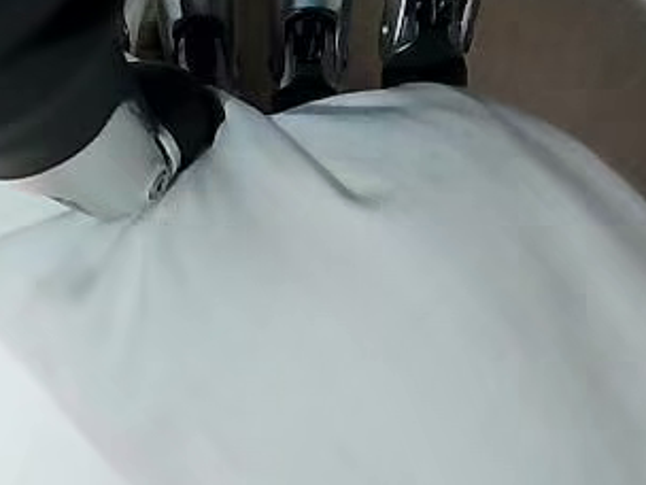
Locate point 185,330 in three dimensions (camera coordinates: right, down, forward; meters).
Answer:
(-0.019, 0.012, 0.093)

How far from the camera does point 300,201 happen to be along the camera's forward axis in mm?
97

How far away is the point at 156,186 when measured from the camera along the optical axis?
0.314 feet

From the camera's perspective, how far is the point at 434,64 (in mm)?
139

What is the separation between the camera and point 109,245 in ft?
0.309

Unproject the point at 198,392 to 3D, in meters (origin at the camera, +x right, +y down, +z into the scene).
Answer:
(-0.017, 0.021, 0.093)

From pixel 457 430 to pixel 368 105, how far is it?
0.169 feet

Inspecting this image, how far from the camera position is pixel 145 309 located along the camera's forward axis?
0.304 feet

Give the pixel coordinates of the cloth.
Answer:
(417, 407)

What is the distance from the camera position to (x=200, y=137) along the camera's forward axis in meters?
0.098

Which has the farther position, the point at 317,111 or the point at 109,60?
the point at 317,111

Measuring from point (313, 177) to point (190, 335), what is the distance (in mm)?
29

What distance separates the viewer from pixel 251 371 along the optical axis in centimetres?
9.4

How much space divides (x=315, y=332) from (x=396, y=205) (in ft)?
0.071

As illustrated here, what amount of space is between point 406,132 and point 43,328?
6.2 centimetres

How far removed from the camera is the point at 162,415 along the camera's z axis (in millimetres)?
93
